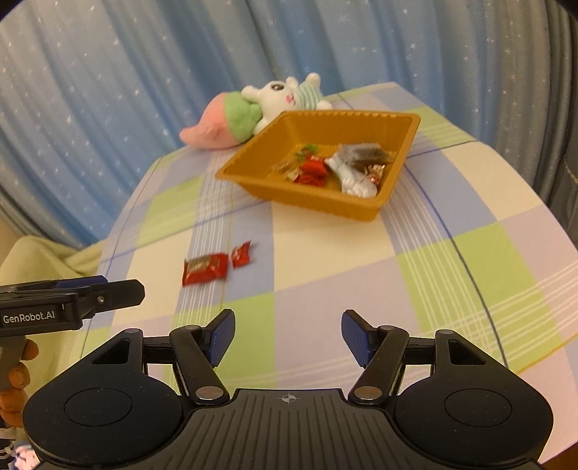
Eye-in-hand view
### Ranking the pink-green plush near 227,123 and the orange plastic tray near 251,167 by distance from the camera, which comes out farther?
The pink-green plush is further away.

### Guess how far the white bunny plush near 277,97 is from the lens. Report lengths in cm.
The depth is 53.3 centimetres.

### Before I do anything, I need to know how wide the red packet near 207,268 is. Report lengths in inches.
Around 1.4 inches across.

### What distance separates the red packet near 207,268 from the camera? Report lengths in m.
It's roughly 0.347 metres from the lens.

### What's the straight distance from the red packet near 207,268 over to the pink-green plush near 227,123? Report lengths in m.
Estimated: 0.363 metres.

